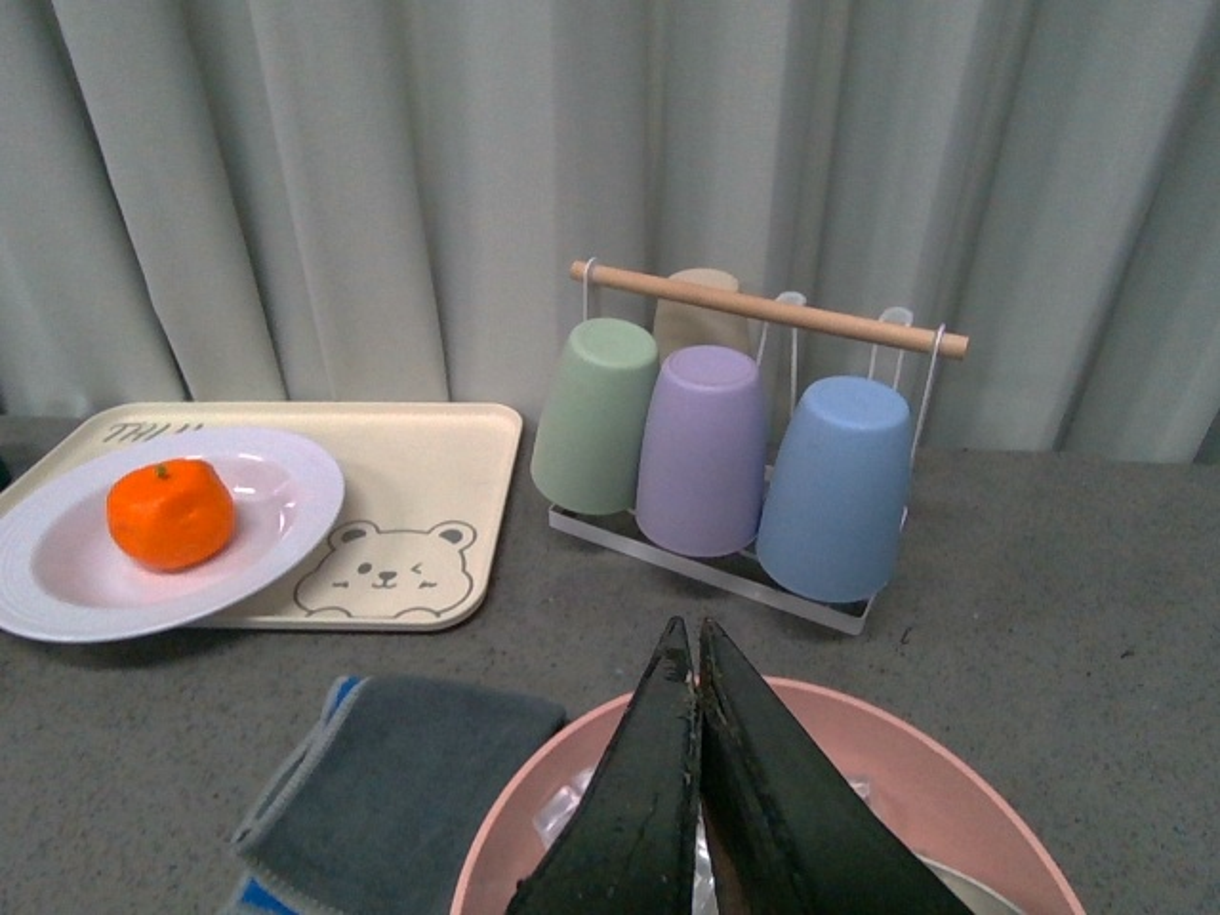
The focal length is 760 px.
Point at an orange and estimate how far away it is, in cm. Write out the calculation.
Location: (172, 515)
Edge pixels: (158, 464), (183, 566)
Size in the image = √((183 − 158)² + (566 − 464)²) = 105 px
True size ≈ 6.9 cm
Depth = focal length × true size / size in the image = 760 × 6.9 / 105 = 49.9 cm
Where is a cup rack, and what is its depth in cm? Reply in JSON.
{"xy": [734, 572], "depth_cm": 50.0}
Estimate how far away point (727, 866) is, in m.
0.080
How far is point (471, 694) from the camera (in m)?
0.406
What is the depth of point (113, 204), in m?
0.588
